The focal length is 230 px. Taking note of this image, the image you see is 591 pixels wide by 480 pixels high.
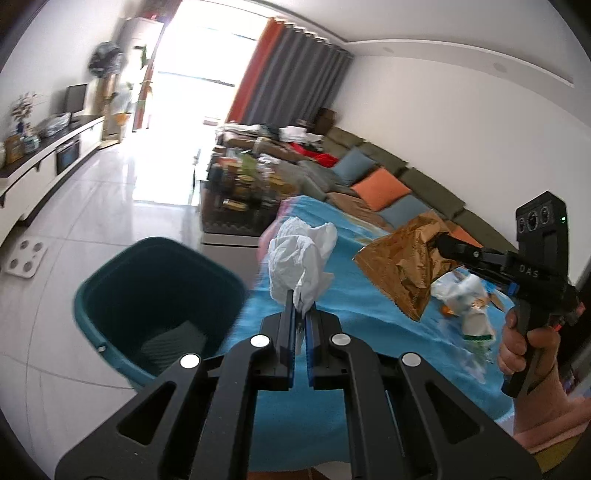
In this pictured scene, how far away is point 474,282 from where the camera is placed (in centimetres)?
35.7

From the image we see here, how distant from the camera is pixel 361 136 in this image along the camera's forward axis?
2.88 metres

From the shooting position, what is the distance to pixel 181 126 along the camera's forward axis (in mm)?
3148

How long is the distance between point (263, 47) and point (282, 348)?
386.1cm

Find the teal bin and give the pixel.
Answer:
(159, 295)

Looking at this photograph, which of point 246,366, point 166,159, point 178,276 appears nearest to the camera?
point 246,366

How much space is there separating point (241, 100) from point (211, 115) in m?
0.66

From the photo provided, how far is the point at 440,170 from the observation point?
186.9cm

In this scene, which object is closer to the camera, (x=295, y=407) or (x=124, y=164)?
(x=295, y=407)

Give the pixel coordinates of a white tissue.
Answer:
(301, 255)

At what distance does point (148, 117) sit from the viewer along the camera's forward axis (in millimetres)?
2607

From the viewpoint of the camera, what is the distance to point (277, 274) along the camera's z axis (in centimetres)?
11.8

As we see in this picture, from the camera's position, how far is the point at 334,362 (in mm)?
70

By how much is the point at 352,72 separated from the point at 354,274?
13.270ft

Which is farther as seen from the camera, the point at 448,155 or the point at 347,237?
the point at 448,155

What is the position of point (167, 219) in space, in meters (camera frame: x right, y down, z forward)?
(-0.927, -0.118, 1.416)

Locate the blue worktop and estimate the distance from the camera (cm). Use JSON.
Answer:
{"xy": [357, 317], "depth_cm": 25.8}

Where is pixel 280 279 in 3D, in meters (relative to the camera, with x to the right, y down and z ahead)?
(-0.009, 0.022, 0.117)

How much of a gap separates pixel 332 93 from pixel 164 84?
9.495 ft

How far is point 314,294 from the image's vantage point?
0.340ft
